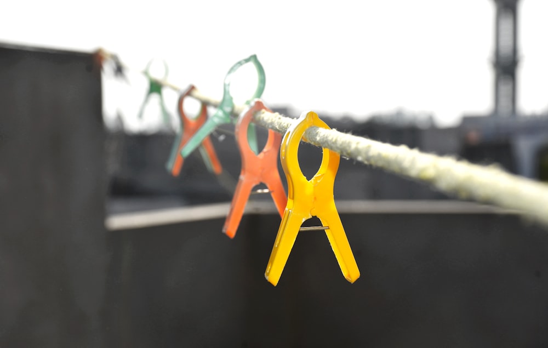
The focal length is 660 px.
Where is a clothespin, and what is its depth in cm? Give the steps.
Location: (309, 203)
Edge pixels: (304, 113), (348, 280)
Span in pixels = sqrt((348 - 304)^2 + (280 - 113)^2) = 173 px
Real span: about 7.7 cm
Depth = focal length * real span / span in pixels = 660 * 7.7 / 173 = 29.4 cm
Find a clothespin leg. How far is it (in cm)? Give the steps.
Location: (283, 245)
Edge pixels: (270, 282), (294, 214)
Span in pixels = sqrt((294 - 270)^2 + (282 - 214)^2) = 72 px
Real span: about 3.2 cm
Depth = focal length * real span / span in pixels = 660 * 3.2 / 72 = 29.3 cm
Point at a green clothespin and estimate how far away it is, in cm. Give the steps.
Location: (228, 110)
Edge pixels: (186, 156), (261, 65)
Span in pixels = sqrt((261 - 186)^2 + (156 - 65)^2) = 118 px
Real span: about 6.3 cm
Depth = focal length * real span / span in pixels = 660 * 6.3 / 118 = 35.2 cm
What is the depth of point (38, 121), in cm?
46.8
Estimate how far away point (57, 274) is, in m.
0.49
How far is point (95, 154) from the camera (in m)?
0.51
